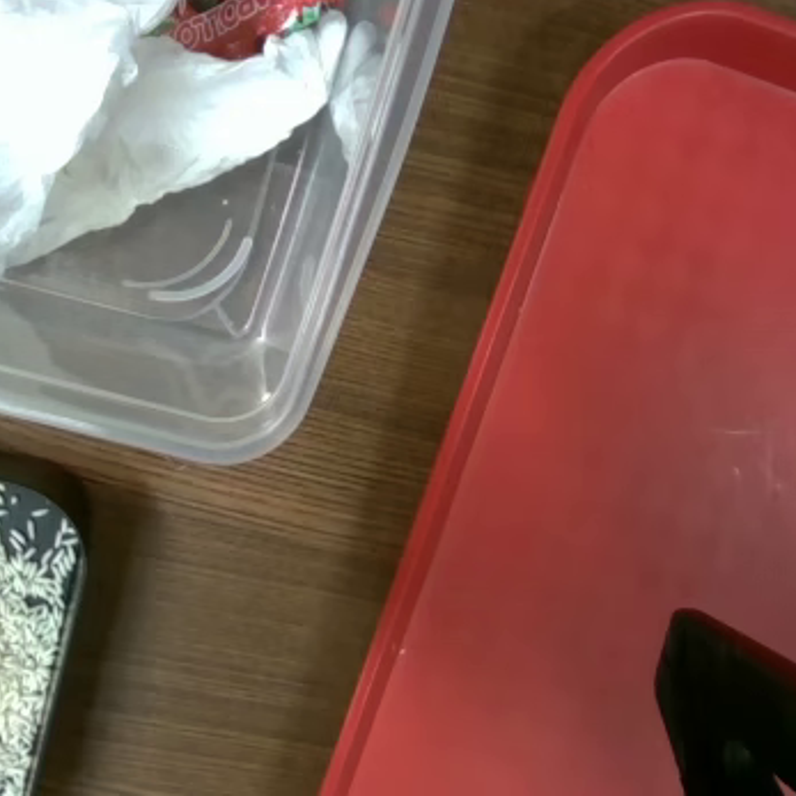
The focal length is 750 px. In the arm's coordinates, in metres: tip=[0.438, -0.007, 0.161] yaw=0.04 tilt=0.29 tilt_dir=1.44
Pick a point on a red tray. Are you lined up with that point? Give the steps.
Red tray: pixel (739, 450)
Going straight down, the gripper lands at: (278, 397)
Gap right in the image ≈ 0.170 m
Gap up in the image ≈ -0.021 m
Image right, in the arm's axes = (cos(yaw), sin(yaw)) = (cos(0.04), sin(0.04)) = (0.999, 0.040)
Image up, in the arm's axes = (-sin(yaw), cos(yaw)) = (-0.040, 0.999)
Move = gap right × image right + gap up × image up = 0.170 × (0.999, 0.040) + (-0.021) × (-0.040, 0.999) = (0.171, -0.014) m
Target = tip + move = (0.438, -0.007) + (0.171, -0.014) = (0.609, -0.021) m
Length of the move = √(0.171² + (-0.014)²) = 0.172 m
Lined up (within 0.02 m)? 0.172 ≥ 0.02, so no
